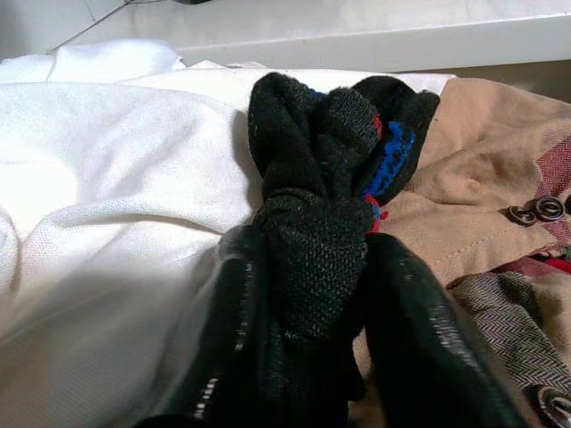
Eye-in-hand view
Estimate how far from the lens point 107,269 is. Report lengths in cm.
10.2
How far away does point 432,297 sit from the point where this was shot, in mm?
67
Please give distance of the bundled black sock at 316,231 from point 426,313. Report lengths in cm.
3.0
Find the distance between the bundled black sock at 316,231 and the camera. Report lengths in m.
0.085
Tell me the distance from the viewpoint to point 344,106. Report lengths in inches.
4.3
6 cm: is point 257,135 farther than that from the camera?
yes
